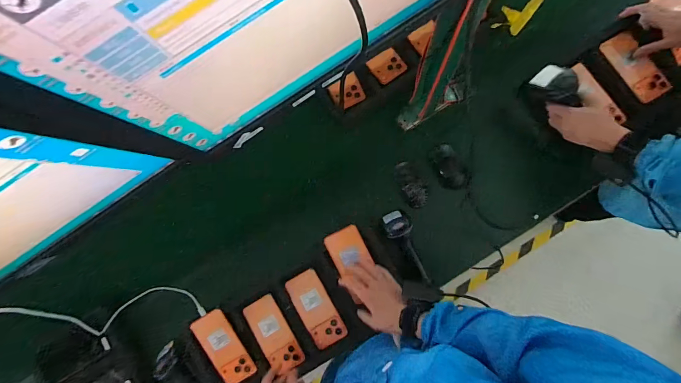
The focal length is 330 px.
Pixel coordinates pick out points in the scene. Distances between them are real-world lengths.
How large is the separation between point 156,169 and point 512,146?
2.467 feet

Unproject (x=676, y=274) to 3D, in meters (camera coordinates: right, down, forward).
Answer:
(1.354, 0.334, 1.348)

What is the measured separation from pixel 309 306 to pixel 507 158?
0.577 m

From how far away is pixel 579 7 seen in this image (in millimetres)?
722

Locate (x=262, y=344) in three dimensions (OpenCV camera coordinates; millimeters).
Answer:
(-170, 331, 724)

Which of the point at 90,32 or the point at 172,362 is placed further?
the point at 172,362

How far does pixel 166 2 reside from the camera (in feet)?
0.580

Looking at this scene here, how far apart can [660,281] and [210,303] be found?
1751mm

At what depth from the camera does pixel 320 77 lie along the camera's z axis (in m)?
0.370

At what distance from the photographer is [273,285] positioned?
2.459 feet

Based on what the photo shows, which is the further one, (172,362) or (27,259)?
(172,362)

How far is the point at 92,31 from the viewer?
0.551 feet

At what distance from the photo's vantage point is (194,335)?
2.381 feet

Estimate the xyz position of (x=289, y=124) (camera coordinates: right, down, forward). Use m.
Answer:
(-0.118, -0.157, 0.781)

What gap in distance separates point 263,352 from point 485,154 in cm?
68.3

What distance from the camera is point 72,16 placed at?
15.5 centimetres

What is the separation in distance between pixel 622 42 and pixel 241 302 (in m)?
1.037

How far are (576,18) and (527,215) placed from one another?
17.36 inches

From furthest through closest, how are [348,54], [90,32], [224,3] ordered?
1. [348,54]
2. [224,3]
3. [90,32]

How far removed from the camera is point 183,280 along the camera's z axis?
71.3cm

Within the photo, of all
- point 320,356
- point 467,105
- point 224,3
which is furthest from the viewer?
point 467,105

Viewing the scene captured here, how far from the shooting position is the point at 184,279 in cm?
71.4
